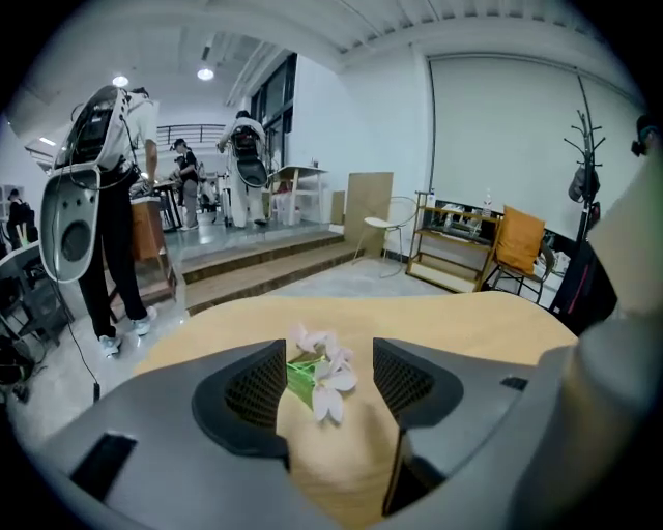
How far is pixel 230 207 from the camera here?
197.6 centimetres

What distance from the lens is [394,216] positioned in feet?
5.447

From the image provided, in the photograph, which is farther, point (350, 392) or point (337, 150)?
point (337, 150)

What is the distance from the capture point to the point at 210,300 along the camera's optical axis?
839 millimetres

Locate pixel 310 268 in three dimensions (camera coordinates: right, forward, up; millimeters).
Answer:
(-186, 1355, -39)

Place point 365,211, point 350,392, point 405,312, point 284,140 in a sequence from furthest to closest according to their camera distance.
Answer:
point 284,140
point 365,211
point 405,312
point 350,392

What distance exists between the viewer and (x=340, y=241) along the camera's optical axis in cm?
205.6

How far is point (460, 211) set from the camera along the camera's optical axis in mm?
974

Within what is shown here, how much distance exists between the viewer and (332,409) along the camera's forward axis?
12.5 cm

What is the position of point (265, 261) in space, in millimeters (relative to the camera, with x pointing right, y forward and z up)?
(-609, 1387, 25)

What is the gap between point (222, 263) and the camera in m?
1.131

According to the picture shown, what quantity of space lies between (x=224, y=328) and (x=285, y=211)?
2098 mm

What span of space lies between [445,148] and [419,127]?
0.352 meters

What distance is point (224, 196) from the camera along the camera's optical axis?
1.846 metres

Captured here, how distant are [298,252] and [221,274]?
0.778 meters

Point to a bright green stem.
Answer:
[301,381]

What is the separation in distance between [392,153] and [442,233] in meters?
1.008

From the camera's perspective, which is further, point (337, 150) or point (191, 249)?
point (337, 150)
